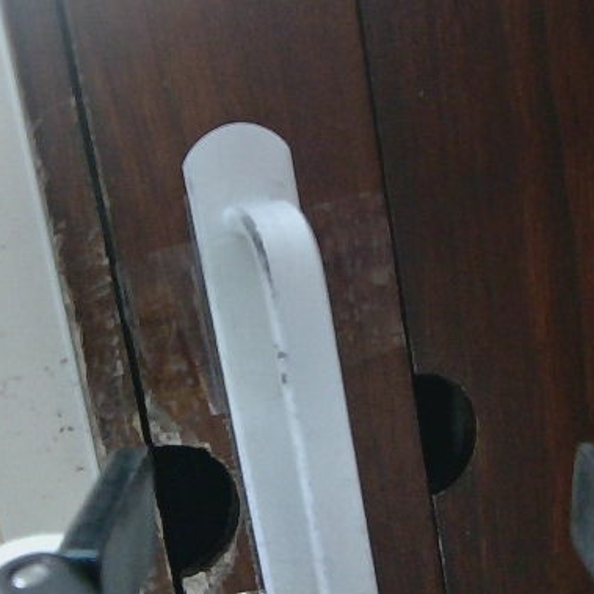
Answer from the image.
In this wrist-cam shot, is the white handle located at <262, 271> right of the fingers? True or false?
false
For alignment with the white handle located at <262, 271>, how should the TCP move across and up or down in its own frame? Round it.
You'd move 2 cm to the left and 4 cm up.
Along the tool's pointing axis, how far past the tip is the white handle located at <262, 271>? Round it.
Something like 2 cm.
